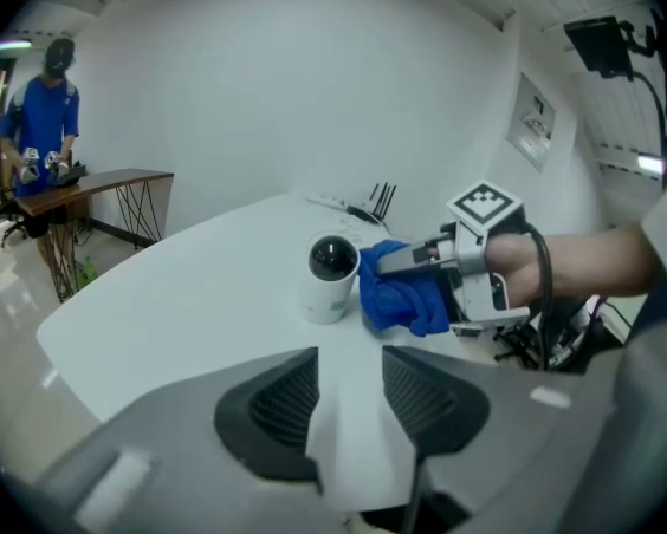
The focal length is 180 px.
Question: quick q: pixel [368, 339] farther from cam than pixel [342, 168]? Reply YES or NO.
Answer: NO

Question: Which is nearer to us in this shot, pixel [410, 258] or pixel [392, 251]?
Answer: pixel [410, 258]

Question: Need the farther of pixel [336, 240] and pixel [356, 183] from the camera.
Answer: pixel [356, 183]

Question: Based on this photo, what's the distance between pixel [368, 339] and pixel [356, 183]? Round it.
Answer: 99 centimetres

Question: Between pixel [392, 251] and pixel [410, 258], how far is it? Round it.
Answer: 4 centimetres

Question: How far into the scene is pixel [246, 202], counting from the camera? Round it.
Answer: 109 centimetres

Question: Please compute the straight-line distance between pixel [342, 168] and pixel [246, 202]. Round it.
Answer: 66 centimetres

